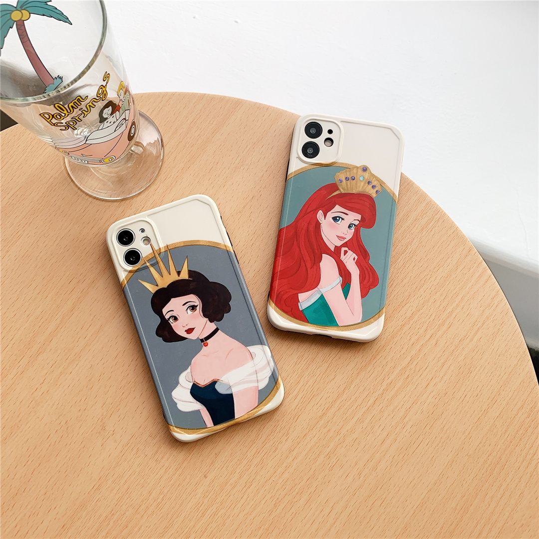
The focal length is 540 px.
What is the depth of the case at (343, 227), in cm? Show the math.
Opposite edges: (352, 119), (321, 334)
Real size: about 14.9 cm
Size in pixels = sqrt((352 - 321)^2 + (334 - 119)^2) = 217 px
Depth = focal length * real size / size in pixels = 540 * 14.9 / 217 = 37.1 cm
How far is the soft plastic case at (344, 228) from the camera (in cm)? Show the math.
Opposite edges: (354, 119), (322, 335)
Real size: about 14.9 cm
Size in pixels = sqrt((354 - 322)^2 + (335 - 119)^2) = 218 px
Depth = focal length * real size / size in pixels = 540 * 14.9 / 218 = 36.9 cm
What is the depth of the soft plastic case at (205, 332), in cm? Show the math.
Opposite edges: (155, 208), (232, 425)
Real size: about 15.2 cm
Size in pixels = sqrt((232 - 155)^2 + (425 - 208)^2) = 230 px
Depth = focal length * real size / size in pixels = 540 * 15.2 / 230 = 35.7 cm
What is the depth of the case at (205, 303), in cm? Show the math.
Opposite edges: (151, 208), (231, 425)
Real size: about 15.4 cm
Size in pixels = sqrt((231 - 151)^2 + (425 - 208)^2) = 231 px
Depth = focal length * real size / size in pixels = 540 * 15.4 / 231 = 36.0 cm
